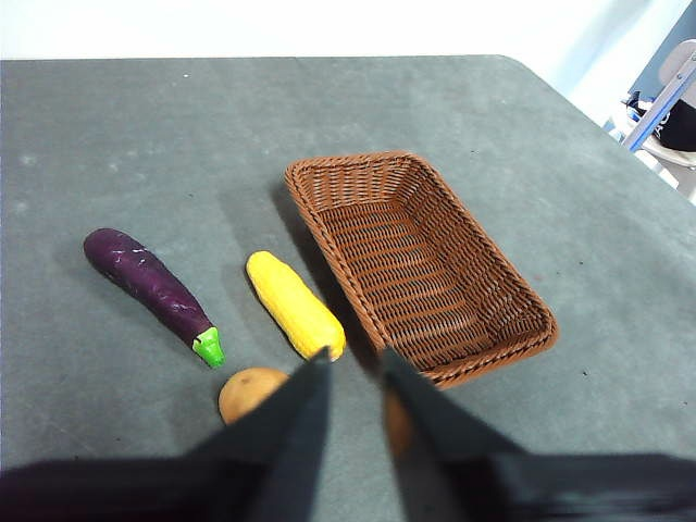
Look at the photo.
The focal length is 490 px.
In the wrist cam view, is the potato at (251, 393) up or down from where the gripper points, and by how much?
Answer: 14.6 cm down.
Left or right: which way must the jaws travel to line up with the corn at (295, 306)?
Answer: Pretty sure it's left.
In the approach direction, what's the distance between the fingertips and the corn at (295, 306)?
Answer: Roughly 28.9 cm.
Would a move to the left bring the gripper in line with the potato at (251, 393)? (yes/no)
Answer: yes
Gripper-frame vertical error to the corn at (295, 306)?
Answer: It's 12.2 cm down.
